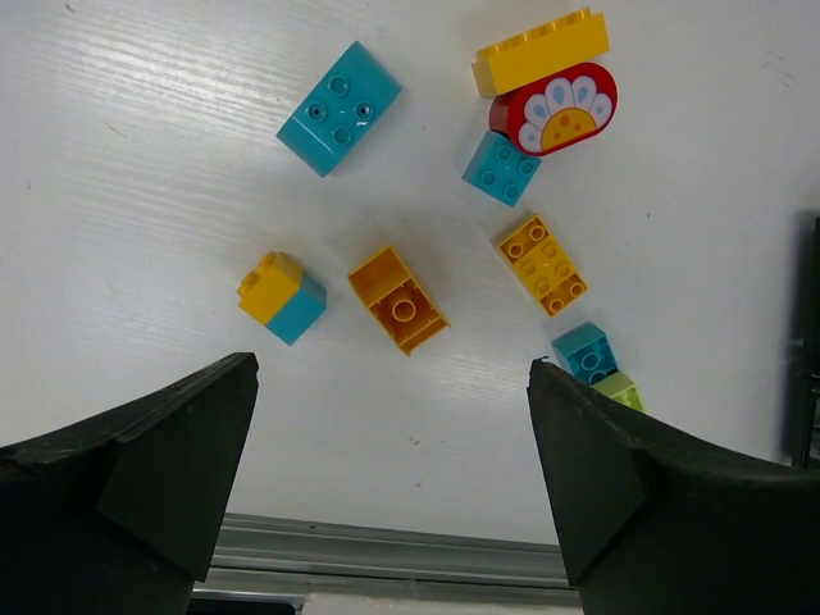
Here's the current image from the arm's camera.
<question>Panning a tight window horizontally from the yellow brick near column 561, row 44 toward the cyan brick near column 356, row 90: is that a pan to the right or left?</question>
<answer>left</answer>
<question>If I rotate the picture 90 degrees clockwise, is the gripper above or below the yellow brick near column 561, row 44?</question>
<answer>above</answer>
